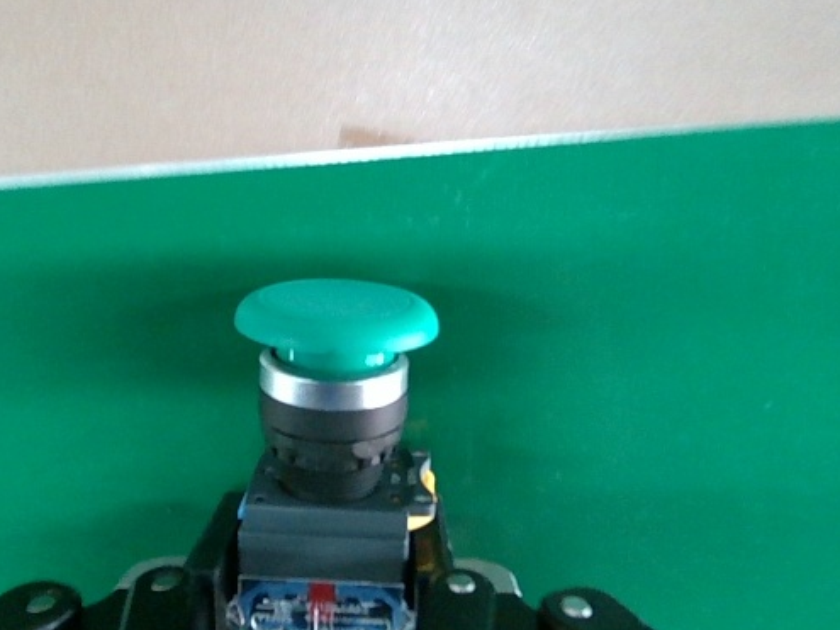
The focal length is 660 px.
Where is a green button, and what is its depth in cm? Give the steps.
Pixel: (330, 326)
Edges: (238, 328), (436, 328)
Size in pixels = 436 − 238 = 198 px
Real size ≈ 3.9 cm
Distance from the camera = focal length × real size / size in pixels = 660 × 3.9 / 198 = 13.0 cm
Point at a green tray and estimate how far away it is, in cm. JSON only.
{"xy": [666, 384], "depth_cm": 14.7}
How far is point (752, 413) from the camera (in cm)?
14.8
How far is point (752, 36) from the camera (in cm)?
20.2
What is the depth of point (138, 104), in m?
0.211
